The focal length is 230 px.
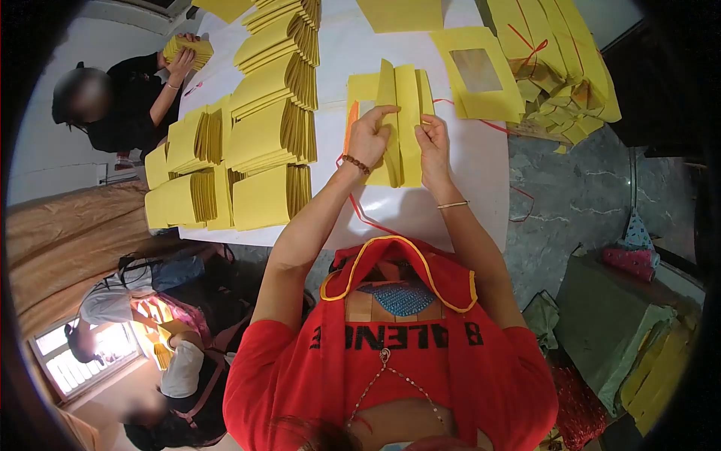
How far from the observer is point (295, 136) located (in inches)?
16.06

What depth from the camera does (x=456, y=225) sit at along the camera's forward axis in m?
0.35

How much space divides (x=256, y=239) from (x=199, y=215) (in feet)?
0.56

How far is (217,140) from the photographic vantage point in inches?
17.35

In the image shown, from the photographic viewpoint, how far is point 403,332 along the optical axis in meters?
0.21

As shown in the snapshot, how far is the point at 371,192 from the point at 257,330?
32.6cm

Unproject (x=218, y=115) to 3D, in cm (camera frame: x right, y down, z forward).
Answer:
(-34.3, -27.3, 42.8)

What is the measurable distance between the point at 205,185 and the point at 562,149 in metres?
1.77

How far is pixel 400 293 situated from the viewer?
0.25 metres

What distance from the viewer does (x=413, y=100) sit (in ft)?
1.13

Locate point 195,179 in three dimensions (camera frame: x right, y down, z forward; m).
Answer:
(-0.377, -0.112, 0.419)

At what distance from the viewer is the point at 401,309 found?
0.23 m

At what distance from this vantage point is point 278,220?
0.43 meters

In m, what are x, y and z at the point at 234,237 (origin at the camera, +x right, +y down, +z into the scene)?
(-0.348, 0.025, 0.566)

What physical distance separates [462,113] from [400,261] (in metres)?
0.31

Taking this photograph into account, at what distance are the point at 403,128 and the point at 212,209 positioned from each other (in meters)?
0.46

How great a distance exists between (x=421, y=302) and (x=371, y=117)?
0.895 ft

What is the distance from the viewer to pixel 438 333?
7.93 inches

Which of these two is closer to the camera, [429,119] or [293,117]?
[429,119]
